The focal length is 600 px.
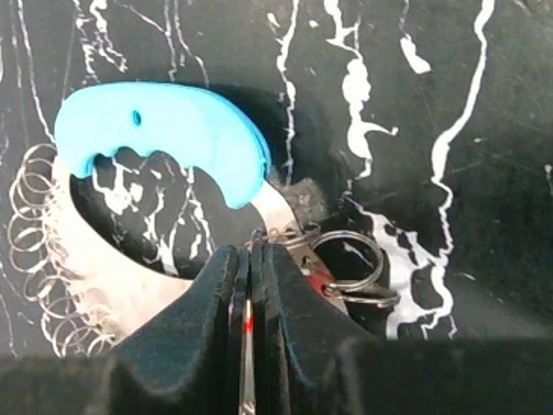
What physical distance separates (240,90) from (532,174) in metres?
0.096

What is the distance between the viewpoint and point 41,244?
0.965ft

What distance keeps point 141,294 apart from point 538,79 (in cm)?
17.6

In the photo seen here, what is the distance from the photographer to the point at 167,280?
0.240 m

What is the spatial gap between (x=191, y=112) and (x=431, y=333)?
0.101 metres

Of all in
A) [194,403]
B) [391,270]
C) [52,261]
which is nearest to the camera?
[194,403]

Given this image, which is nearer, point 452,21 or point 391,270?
point 452,21

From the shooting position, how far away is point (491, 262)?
165 millimetres

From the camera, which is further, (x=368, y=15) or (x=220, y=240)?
(x=220, y=240)

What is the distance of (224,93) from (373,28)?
59 millimetres

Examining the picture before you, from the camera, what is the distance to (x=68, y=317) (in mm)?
297

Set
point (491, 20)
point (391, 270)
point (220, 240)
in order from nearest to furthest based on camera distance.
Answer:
point (491, 20) < point (391, 270) < point (220, 240)

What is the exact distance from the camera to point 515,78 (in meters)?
0.148

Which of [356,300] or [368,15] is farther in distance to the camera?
[356,300]

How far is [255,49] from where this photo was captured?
0.626ft

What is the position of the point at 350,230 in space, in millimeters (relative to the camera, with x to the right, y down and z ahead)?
(23, 7, 188)

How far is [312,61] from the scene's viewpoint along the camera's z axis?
0.180m

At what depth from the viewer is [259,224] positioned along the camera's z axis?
0.682 feet

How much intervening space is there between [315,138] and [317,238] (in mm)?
32

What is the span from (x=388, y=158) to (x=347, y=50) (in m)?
0.034

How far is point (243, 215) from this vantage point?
21.2cm

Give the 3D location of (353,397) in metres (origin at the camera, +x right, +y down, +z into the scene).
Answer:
(0.005, 0.012, 0.040)

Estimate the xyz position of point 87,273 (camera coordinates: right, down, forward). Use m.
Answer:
(-0.087, 0.030, 0.274)
